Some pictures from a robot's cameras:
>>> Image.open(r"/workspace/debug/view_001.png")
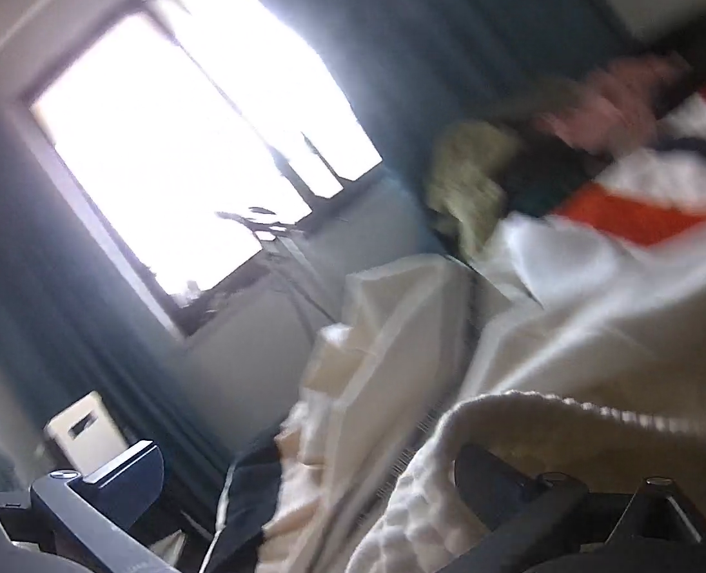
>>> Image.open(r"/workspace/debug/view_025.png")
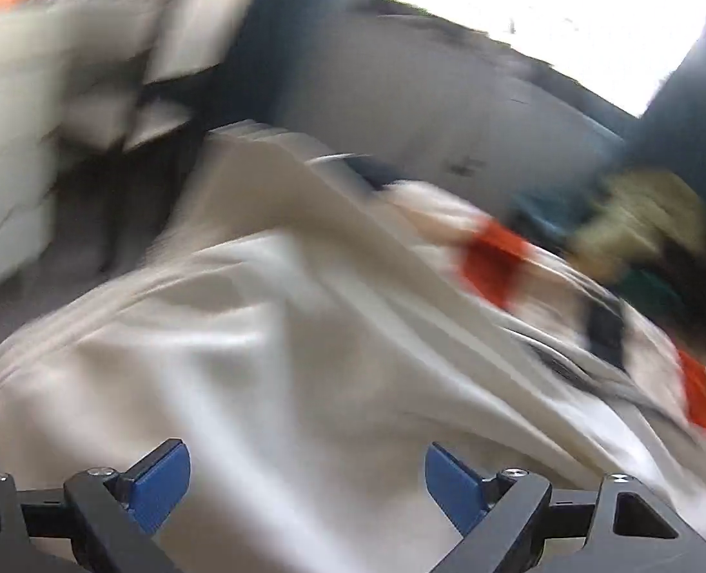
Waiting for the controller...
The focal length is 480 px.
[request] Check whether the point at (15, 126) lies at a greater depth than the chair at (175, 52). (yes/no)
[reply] no
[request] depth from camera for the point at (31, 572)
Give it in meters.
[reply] 0.05 m
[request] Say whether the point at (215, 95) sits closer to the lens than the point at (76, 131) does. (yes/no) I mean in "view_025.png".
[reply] no
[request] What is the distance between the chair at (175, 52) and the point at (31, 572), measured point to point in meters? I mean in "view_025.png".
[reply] 1.27 m
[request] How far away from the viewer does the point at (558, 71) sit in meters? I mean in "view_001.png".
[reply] 1.60 m
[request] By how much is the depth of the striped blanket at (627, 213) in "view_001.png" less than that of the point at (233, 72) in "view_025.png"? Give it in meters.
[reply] 1.01 m
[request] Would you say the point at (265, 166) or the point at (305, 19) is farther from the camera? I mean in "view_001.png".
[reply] the point at (265, 166)
